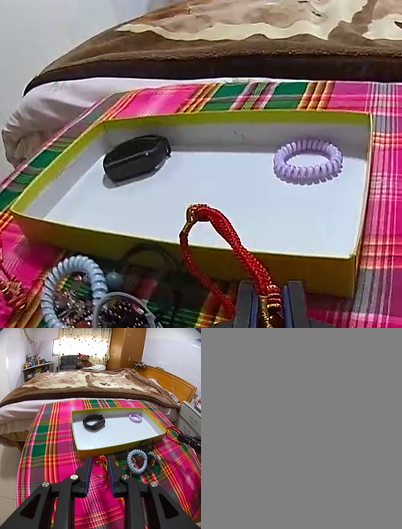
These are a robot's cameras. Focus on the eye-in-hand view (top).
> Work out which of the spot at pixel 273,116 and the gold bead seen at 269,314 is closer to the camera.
Should be the gold bead seen at 269,314.
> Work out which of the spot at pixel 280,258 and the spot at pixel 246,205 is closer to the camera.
Should be the spot at pixel 280,258.
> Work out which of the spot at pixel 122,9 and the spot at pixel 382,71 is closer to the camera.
Should be the spot at pixel 382,71.
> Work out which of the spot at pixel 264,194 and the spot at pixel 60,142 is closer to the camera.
Should be the spot at pixel 264,194.
